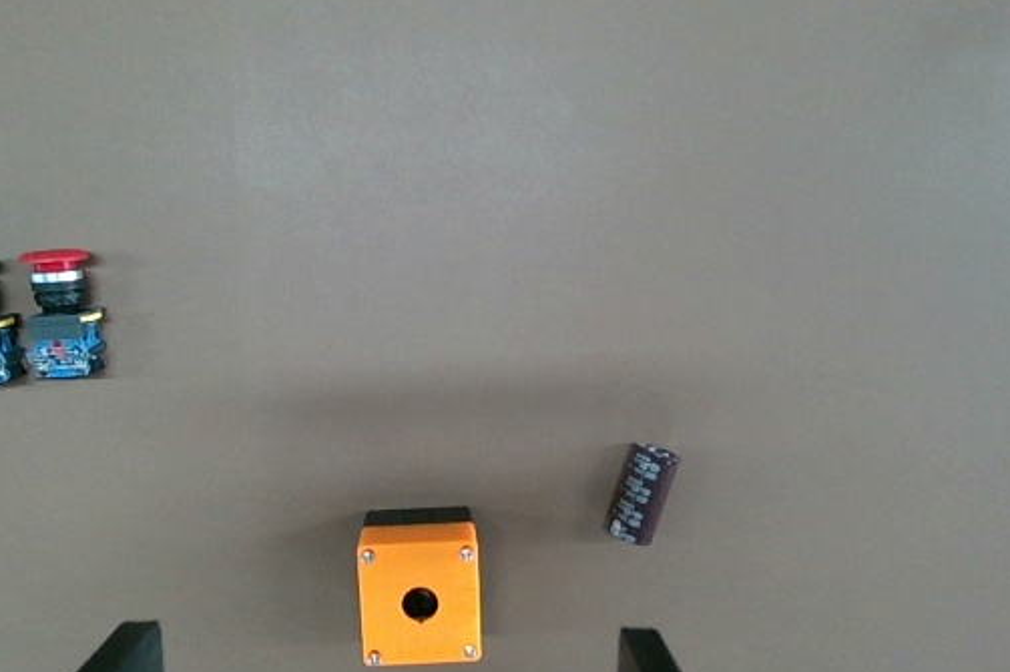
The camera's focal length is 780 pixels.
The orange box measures 0.07 m across.
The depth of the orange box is 0.46 m.
